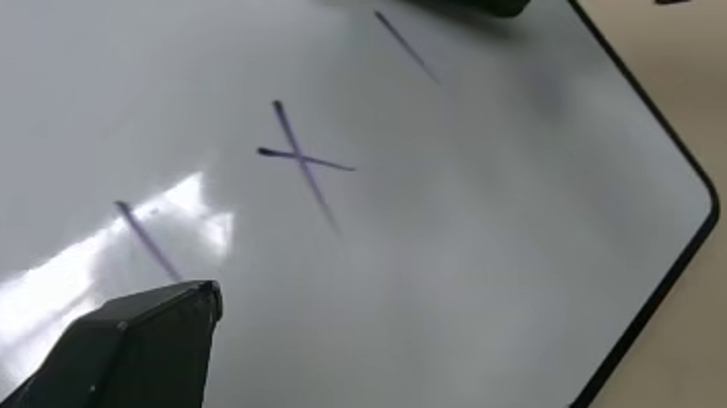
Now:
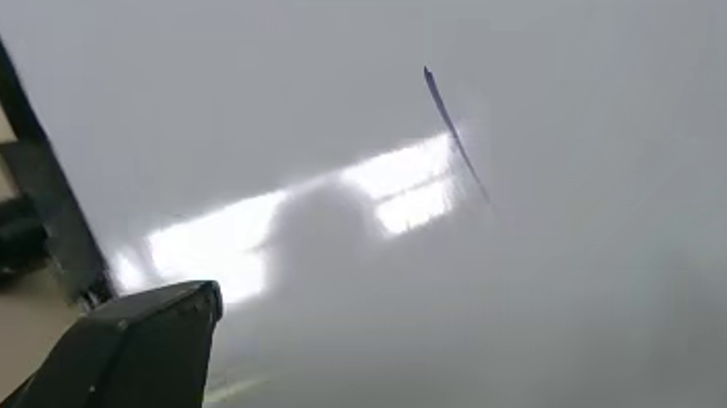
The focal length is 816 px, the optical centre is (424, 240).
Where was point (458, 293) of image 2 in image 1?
hidden
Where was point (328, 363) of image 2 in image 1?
out of view
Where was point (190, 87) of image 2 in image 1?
out of view
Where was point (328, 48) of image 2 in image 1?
out of view
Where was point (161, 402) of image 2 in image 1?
on the gripper
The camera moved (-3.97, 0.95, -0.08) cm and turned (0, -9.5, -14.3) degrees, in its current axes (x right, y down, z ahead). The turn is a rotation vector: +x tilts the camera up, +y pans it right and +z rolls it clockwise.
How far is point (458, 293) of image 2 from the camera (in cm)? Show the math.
Same point in image 1: hidden, so can't triangulate
Depth ≈ 18.3 cm
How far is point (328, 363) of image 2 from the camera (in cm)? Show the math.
Same point in image 1: out of view, so can't triangulate
Depth ≈ 16.6 cm
